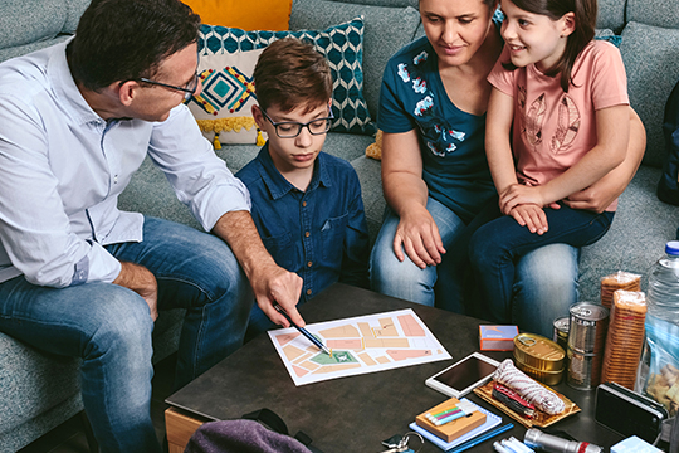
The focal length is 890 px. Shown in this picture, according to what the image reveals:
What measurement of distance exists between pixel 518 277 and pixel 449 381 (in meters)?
0.54

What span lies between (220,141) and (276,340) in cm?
114

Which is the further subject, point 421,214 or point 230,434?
point 421,214

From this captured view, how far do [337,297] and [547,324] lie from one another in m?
0.48

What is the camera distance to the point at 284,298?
168 centimetres

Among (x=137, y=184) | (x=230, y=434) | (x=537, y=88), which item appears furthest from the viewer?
(x=137, y=184)

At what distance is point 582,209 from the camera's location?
1.97m

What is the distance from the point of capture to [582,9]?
184cm

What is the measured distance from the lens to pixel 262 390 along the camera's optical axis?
4.85 feet

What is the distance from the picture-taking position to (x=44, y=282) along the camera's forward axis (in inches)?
65.1

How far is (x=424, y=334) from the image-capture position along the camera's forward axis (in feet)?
5.31

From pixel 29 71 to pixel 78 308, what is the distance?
0.46m

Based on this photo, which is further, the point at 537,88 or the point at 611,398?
the point at 537,88

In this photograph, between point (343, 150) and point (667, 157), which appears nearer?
point (667, 157)

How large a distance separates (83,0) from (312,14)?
0.72 meters

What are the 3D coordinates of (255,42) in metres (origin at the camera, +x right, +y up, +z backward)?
(-0.25, 0.56, -2.70)

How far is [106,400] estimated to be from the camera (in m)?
1.64

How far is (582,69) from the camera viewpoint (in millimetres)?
1905

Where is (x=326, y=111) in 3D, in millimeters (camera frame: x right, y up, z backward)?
(-28, 242, -1864)

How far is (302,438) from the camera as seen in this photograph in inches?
52.1

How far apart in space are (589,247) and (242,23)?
4.55 feet

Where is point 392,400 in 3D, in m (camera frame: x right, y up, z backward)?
(0.09, -0.28, -1.44)

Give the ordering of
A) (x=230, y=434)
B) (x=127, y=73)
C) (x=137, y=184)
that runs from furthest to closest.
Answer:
(x=137, y=184)
(x=127, y=73)
(x=230, y=434)
